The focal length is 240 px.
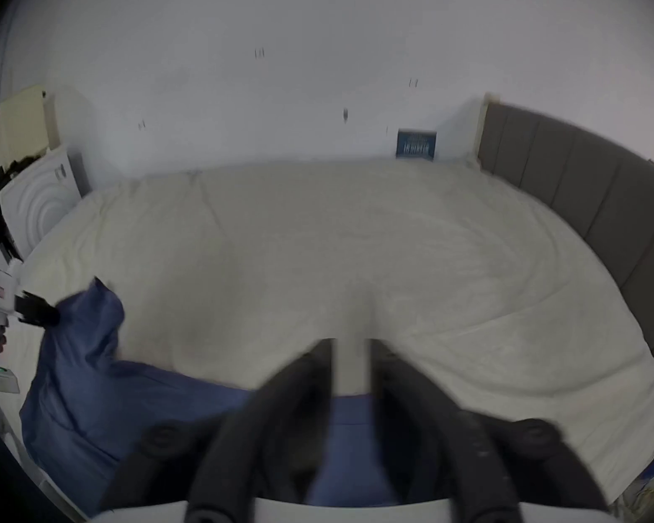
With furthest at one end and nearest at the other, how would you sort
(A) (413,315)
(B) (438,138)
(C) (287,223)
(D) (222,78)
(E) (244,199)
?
(B) (438,138), (D) (222,78), (E) (244,199), (C) (287,223), (A) (413,315)

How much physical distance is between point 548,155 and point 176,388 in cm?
93.7

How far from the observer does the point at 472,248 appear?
40.6cm

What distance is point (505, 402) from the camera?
200 mm

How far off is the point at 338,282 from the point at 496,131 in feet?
2.71

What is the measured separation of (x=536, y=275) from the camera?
1.072 feet

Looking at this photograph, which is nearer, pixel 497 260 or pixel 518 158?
pixel 497 260

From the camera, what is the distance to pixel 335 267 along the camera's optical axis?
40.0 centimetres

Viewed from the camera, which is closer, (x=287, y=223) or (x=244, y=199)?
(x=287, y=223)

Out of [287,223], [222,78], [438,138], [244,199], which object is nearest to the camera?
[287,223]

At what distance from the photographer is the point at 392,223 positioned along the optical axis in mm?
492

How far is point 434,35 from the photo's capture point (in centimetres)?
56.2

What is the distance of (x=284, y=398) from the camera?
0.07m

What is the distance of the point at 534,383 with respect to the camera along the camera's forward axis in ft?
0.66

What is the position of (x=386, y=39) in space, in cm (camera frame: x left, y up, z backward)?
(-19.5, 82.4, -60.2)

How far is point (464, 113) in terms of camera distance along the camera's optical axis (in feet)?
2.51

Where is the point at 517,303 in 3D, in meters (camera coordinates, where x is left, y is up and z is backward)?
(-0.301, -0.077, -0.296)

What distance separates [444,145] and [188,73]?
1162mm

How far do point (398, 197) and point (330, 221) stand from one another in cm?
20.8

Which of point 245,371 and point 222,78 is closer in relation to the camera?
point 245,371

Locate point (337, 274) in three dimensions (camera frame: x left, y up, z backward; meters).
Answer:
(-0.017, -0.021, -0.389)

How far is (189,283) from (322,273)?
23.9cm

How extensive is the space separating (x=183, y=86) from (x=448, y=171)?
1.14 m
